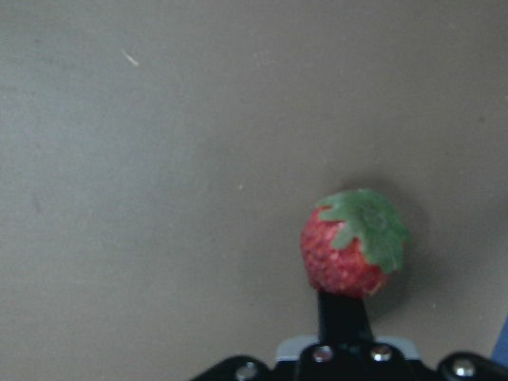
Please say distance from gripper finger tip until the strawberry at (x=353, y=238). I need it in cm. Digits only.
4.7
